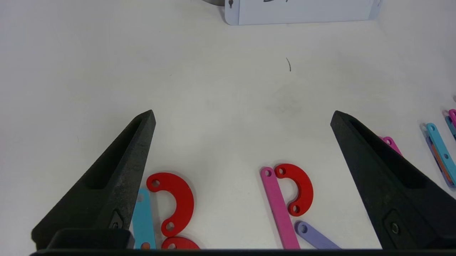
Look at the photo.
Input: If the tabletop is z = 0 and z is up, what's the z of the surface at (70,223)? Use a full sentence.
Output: Relative to the tabletop, the height of the surface at (70,223) is 21.3 cm.
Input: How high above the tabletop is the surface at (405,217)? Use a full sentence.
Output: Measured up from the tabletop, the surface at (405,217) is at 22.4 cm.
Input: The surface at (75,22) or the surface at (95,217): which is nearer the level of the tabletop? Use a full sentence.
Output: Of the surface at (75,22) and the surface at (95,217), the surface at (75,22) is lower.
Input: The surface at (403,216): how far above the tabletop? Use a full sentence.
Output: Relative to the tabletop, the height of the surface at (403,216) is 22.3 cm.
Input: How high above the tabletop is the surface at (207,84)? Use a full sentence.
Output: Measured up from the tabletop, the surface at (207,84) is at 0.0 cm.
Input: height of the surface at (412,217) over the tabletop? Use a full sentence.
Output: Relative to the tabletop, the height of the surface at (412,217) is 22.7 cm.
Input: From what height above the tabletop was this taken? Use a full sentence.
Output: The lens's height over the tabletop is 28.7 cm.
